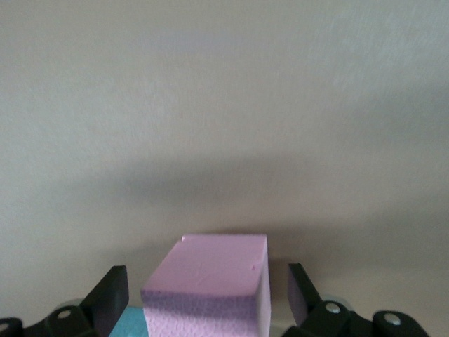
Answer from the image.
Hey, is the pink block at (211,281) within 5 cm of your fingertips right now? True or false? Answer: true
